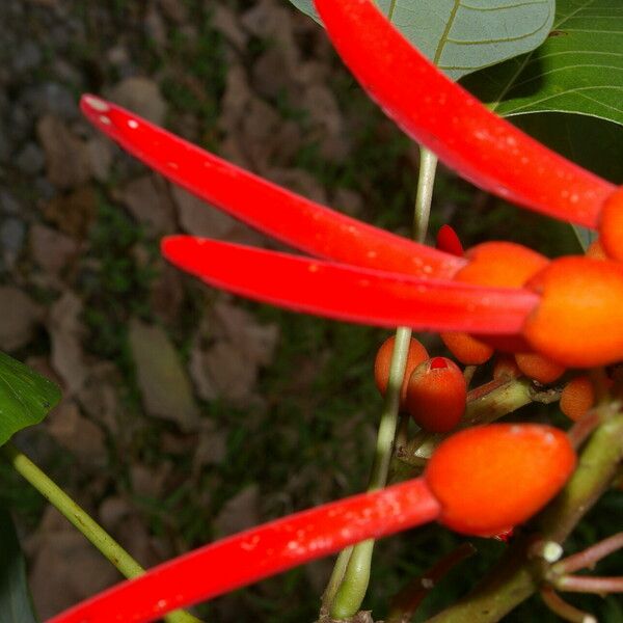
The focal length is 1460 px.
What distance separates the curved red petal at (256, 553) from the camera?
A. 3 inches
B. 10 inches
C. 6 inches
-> C.
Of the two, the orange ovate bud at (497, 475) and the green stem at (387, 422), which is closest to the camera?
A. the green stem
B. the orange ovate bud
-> B.
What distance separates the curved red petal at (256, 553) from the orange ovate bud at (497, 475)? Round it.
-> 1 inch
